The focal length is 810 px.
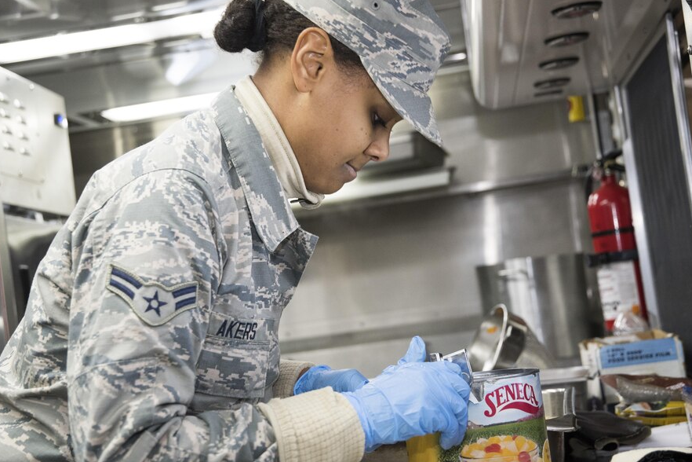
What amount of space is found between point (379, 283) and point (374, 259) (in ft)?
0.41

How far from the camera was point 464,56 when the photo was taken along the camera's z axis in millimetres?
3886

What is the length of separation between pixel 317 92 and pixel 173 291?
427mm

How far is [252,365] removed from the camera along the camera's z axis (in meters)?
1.13

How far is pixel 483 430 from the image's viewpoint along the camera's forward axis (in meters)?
1.06

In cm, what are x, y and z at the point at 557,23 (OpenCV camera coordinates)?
(57, -56, 220)

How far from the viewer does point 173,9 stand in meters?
2.98

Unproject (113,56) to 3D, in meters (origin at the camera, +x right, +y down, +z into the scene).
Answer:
(-1.01, -0.75, 3.50)

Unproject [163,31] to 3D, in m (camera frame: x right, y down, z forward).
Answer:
(-0.71, -0.78, 3.16)

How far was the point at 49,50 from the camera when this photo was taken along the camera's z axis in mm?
3226

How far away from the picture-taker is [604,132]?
3592mm

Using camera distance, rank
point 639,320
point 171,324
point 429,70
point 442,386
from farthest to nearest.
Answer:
point 639,320
point 429,70
point 442,386
point 171,324

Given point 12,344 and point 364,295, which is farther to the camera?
point 364,295

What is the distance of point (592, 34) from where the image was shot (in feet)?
7.75

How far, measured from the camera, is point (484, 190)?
4.16 metres

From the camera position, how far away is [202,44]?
3.42 metres

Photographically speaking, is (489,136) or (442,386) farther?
(489,136)

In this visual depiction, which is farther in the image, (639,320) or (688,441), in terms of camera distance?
(639,320)

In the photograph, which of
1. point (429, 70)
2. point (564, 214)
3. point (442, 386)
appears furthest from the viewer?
point (564, 214)

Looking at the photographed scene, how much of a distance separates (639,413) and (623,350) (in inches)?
17.8

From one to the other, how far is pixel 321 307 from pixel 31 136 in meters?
1.79

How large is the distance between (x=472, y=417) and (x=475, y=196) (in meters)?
3.23

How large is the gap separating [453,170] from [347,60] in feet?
9.71
